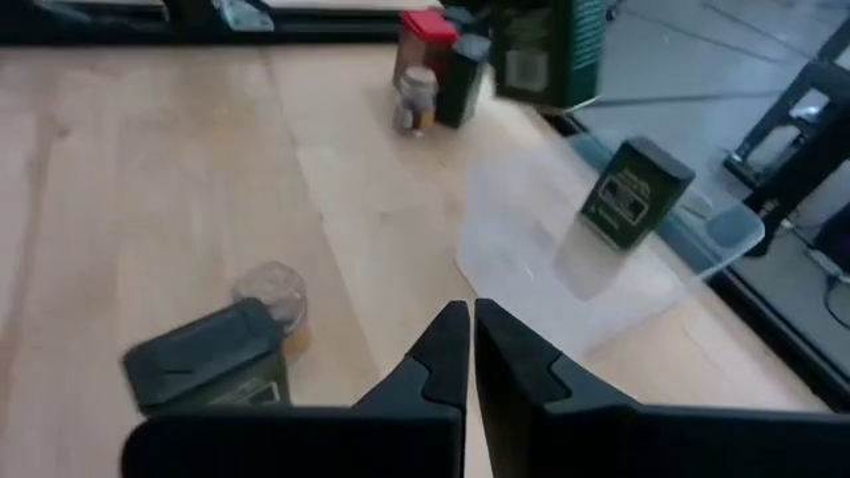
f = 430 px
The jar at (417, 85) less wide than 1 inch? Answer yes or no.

no

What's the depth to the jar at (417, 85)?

16.5 inches

